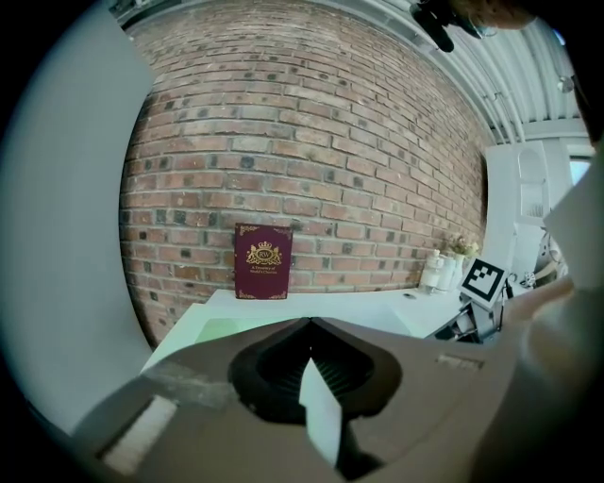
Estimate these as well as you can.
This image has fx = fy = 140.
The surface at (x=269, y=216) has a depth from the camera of 0.41 m.
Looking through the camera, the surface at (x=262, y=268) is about 0.39 m away.
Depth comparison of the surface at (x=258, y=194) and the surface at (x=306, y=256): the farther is the surface at (x=306, y=256).
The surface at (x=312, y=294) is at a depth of 0.47 m.
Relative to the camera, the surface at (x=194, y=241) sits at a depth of 0.38 m.
